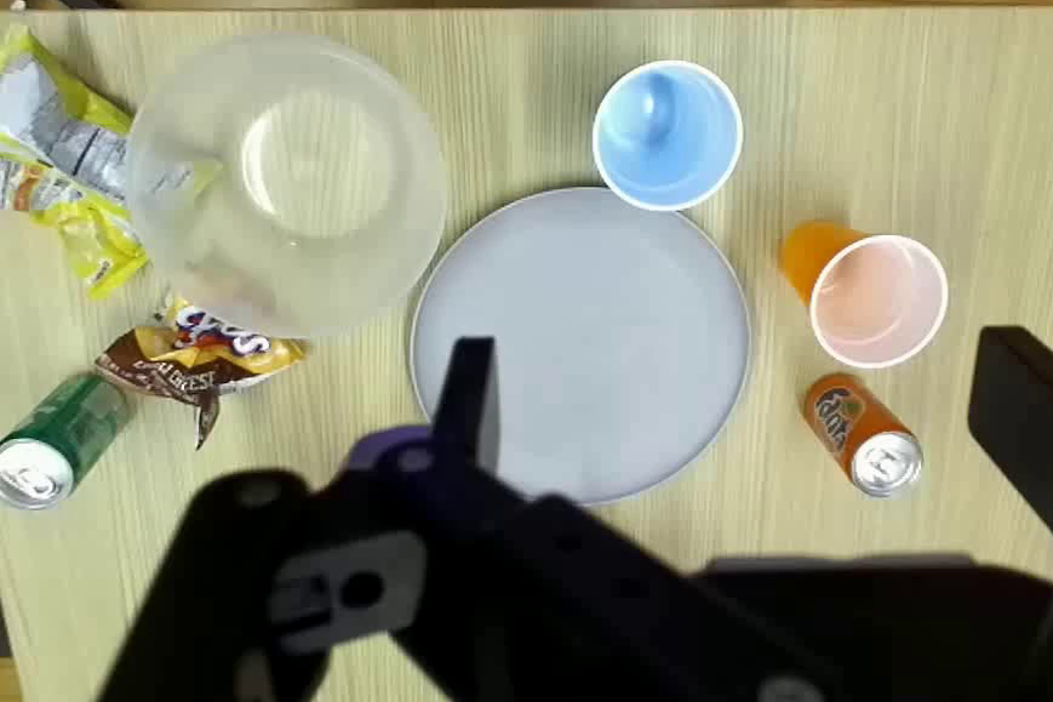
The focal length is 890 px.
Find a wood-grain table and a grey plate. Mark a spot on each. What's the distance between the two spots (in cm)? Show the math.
Wood-grain table: pixel (1034, 155), depth ≈ 68.3 cm
Grey plate: pixel (587, 340), depth ≈ 69.7 cm
Gap across the image ≈ 37.2 cm
Depth gap = 69.7 − 68.3 = 1.4 cm
Straight-line distance = √(gap across the image² + depth gap²) = √(37.2² + 1.4²) = 37.2 cm
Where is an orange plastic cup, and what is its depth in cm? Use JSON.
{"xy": [873, 298], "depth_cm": 68.6}
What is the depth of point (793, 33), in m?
0.643
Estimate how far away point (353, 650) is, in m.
0.758
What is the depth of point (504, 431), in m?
0.713
